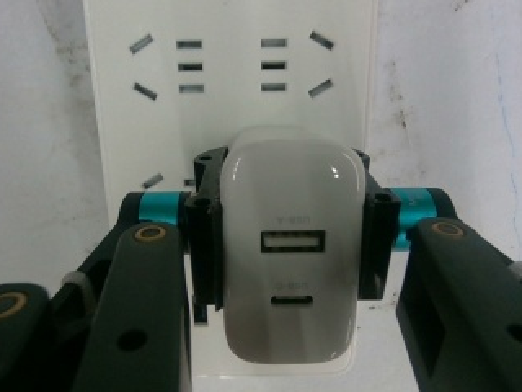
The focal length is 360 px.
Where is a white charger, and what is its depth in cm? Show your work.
Location: (291, 175)
Endpoints: (224, 245), (359, 245)
Span in the image = 359 - 224 = 135 px
True span ≈ 3.4 cm
Distance from the camera = focal length * true span / span in the image = 360 * 3.4 / 135 = 9.1 cm
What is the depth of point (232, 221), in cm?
8.7
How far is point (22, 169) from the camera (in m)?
0.144
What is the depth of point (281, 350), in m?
0.096
